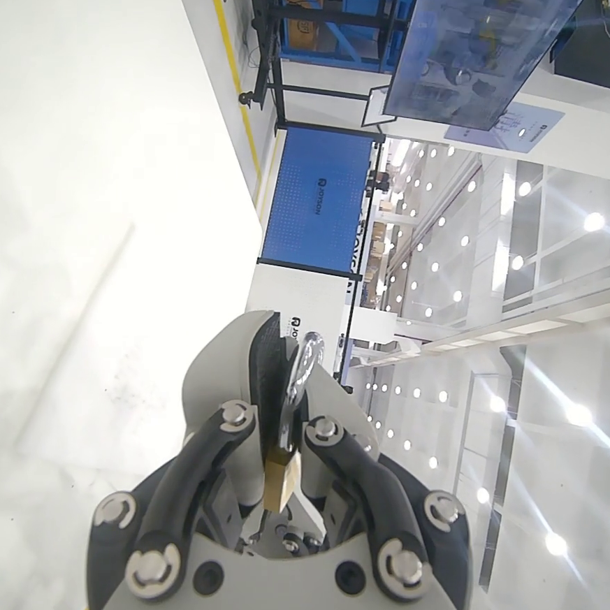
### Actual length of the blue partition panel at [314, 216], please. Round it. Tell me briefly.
Best guess, 146 cm.

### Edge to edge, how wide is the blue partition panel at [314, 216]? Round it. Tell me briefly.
My estimate is 89 cm.

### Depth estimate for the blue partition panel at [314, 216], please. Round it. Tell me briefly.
338 cm, roughly.

